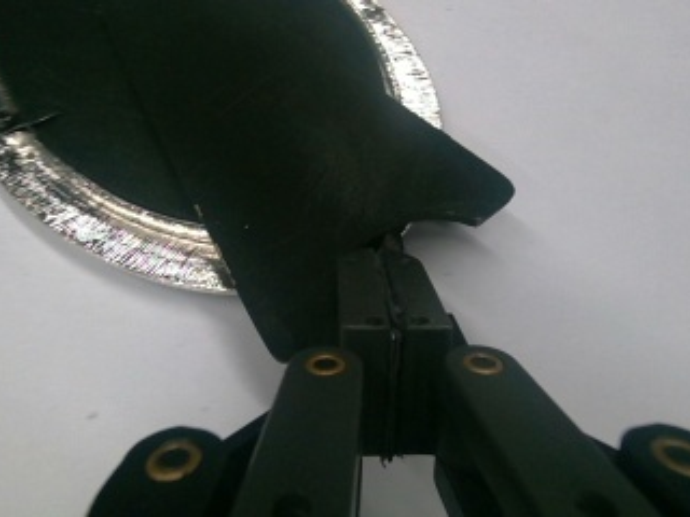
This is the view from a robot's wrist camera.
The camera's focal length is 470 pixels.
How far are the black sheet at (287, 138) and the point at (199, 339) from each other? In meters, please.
Looks like 0.053 meters.
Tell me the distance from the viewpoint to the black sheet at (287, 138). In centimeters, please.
Maybe 11.6 centimeters.
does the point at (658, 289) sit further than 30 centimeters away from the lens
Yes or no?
no
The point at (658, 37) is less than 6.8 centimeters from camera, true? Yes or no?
no
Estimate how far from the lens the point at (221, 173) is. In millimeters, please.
About 109 millimeters.
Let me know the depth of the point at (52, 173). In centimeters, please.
It's roughly 11.7 centimeters from the lens.
